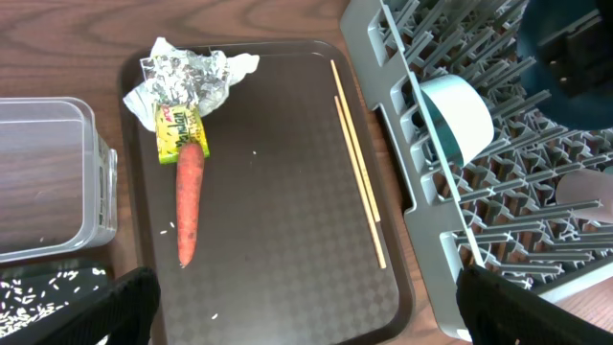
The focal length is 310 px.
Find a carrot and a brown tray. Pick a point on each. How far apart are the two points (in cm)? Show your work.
Carrot: at (190, 169), depth ≈ 34.3 cm
Brown tray: at (282, 283), depth ≈ 36.0 cm
Offset across the image ≈ 16.6 cm
Depth offset = 36.0 - 34.3 = 1.7 cm
Total distance = √(offset across the image² + depth offset²) = √(16.6² + 1.7²) = 16.7 cm
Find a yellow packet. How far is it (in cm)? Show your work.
Position in the image: (179, 129)
Opposite edges: (156, 135), (203, 130)
Size in pixels = √((203 - 156)² + (135 - 130)²) = 47 px
Physical size ≈ 5.3 cm
Depth = focal length × physical size / size in pixels = 310 × 5.3 / 47 = 35.0 cm
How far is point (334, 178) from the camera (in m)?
0.41
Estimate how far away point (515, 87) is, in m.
0.50
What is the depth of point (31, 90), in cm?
35.0
